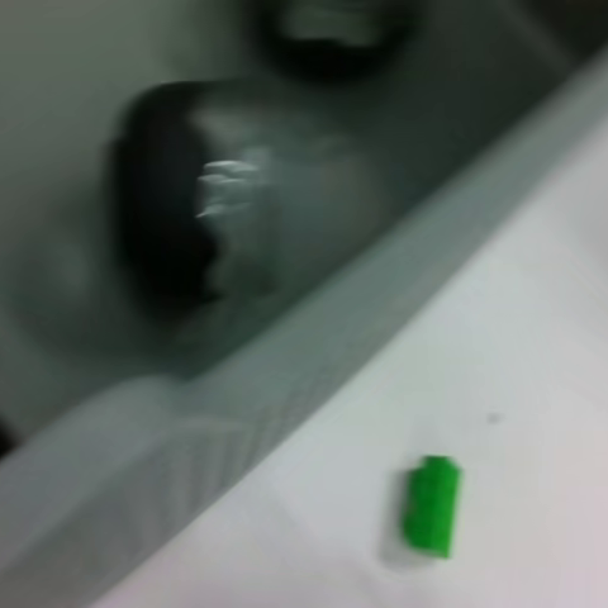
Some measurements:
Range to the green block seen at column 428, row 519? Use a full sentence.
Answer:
The z-distance from the camera to the green block seen at column 428, row 519 is 0.267 m.
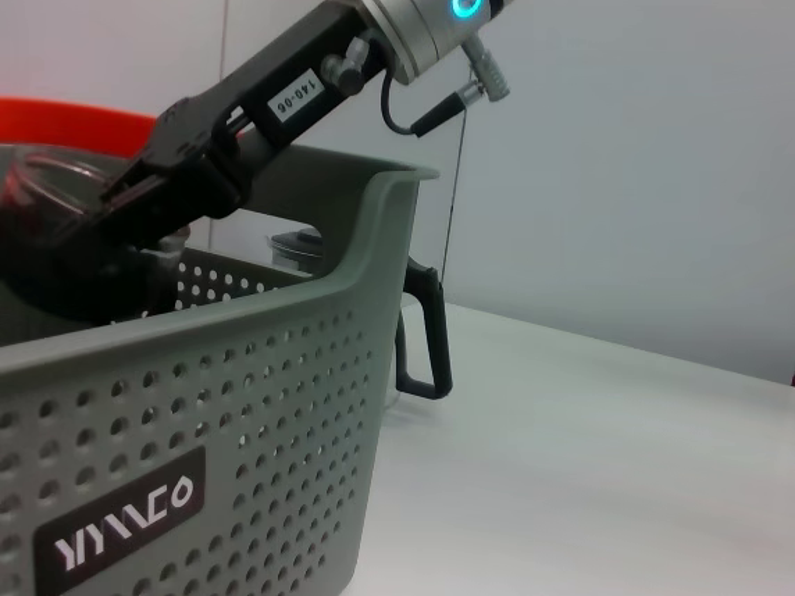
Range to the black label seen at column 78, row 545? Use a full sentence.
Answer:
The z-distance from the camera to the black label seen at column 78, row 545 is 0.213 m.
